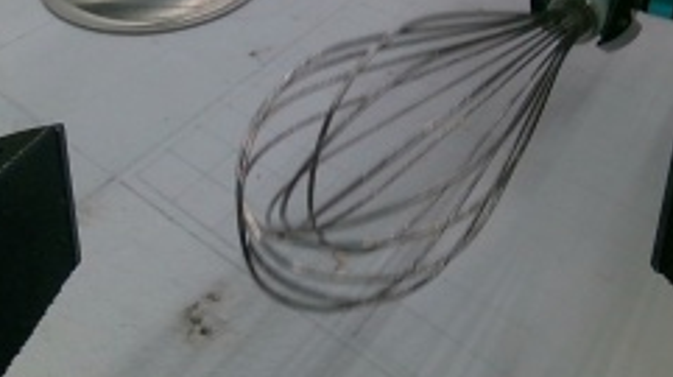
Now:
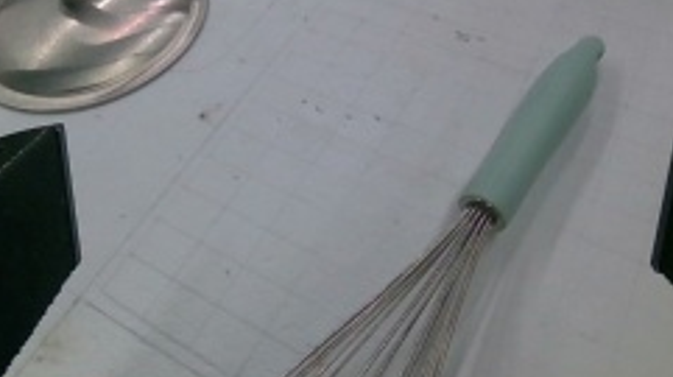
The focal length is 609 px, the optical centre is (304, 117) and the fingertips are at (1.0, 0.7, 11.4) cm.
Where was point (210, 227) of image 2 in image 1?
[247, 139]
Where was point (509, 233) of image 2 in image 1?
[530, 168]
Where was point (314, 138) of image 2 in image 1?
[354, 84]
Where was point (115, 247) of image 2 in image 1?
[156, 142]
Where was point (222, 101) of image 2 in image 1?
[272, 46]
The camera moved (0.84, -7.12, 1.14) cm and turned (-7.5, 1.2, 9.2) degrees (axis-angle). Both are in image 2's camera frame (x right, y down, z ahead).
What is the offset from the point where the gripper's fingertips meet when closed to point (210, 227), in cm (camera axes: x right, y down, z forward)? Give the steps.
In image 1: (247, 139)
Lens distortion: small
Corrected for the turn = (247, 139) rotated by (7.5, -1.2, -9.2) degrees = (232, 69)
Shift in y = 69 - 227 = -158 px
Pixels from centre = 69 - 117 = -48 px
Depth = (focal length * move down - pixels from centre * move ahead) / shift = (609 * (-7.12) - (-48) * 1.14) / (-158) = (-4336.08 - (-54.72)) / (-158) = -4281.36 / (-158) = 27.1 cm
Right of the camera = (x - centre x) * depth / focal length = (210 - 304) * 27.1 / 609 = -4.2 cm
Down from the camera = (y - centre y) * depth / focal length = (227 - 117) * 27.1 / 609 = 4.9 cm
From the fingertips = (right, down, depth) - fingertips = (-4.2, 4.9, 27.1) - (1.0, 0.7, 11.4) = (-5.2, 4.2, 15.7) cm
Between the fingers? no
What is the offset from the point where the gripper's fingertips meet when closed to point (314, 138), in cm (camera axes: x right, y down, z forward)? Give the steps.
In image 1: (354, 84)
Lens distortion: small
Corrected for the turn = (354, 84) rotated by (7.5, -1.2, -9.2) degrees = (329, -3)
Shift in y = -3 - 138 = -141 px
Pixels from centre = -3 - 117 = -120 px
Depth = (focal length * move down - pixels from centre * move ahead) / shift = (609 * (-7.12) - (-120) * 1.14) / (-141) = (-4336.08 - (-136.8)) / (-141) = -4199.28 / (-141) = 29.8 cm
Right of the camera = (x - centre x) * depth / focal length = (314 - 304) * 29.8 / 609 = 0.5 cm
Down from the camera = (y - centre y) * depth / focal length = (138 - 117) * 29.8 / 609 = 1.0 cm
From the fingertips = (right, down, depth) - fingertips = (0.5, 1.0, 29.8) - (1.0, 0.7, 11.4) = (-0.5, 0.3, 18.4) cm
Between the fingers? no
